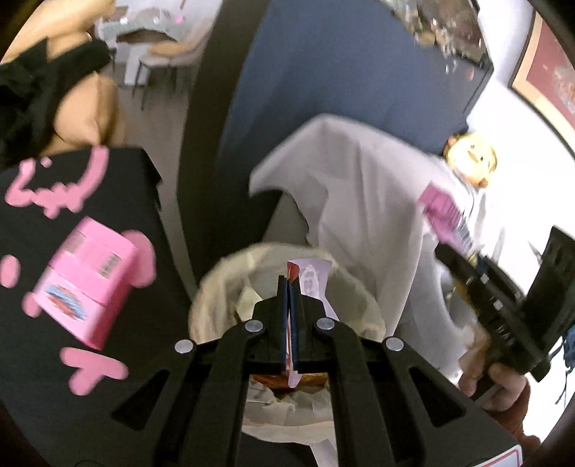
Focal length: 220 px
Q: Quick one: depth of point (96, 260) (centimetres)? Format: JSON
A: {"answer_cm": 14.3}
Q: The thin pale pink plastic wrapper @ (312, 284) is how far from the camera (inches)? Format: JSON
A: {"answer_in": 5.4}
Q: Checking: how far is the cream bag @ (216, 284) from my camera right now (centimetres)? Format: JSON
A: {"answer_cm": 21.5}
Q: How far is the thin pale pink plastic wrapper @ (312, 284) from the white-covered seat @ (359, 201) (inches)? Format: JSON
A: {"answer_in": 8.3}
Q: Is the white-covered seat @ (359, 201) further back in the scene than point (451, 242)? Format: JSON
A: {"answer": true}
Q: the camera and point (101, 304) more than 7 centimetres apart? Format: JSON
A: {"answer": true}
